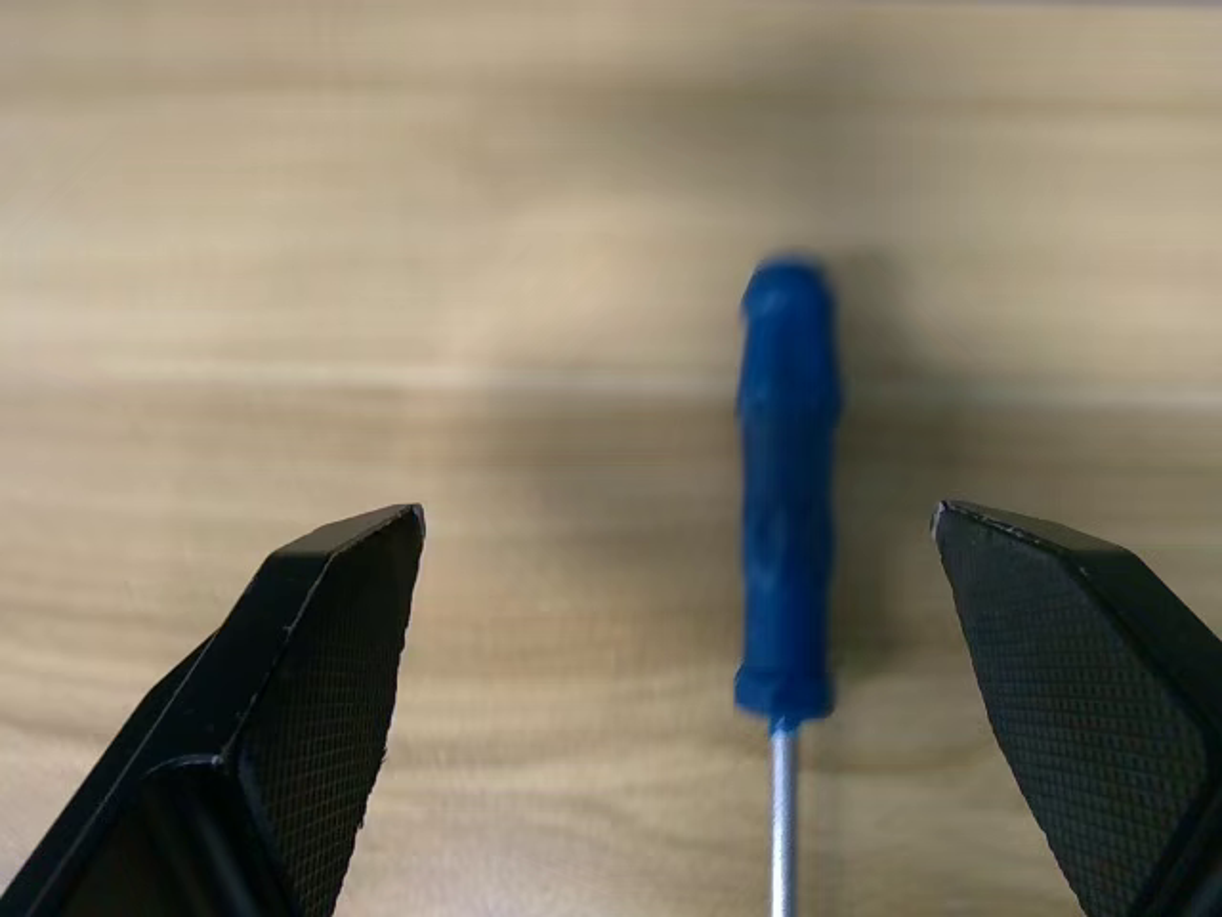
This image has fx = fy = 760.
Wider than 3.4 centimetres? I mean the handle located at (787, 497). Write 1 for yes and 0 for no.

0

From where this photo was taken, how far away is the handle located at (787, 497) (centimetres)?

I'd estimate 13.6 centimetres.

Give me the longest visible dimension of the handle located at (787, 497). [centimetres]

I'd put the handle located at (787, 497) at 8.7 centimetres.

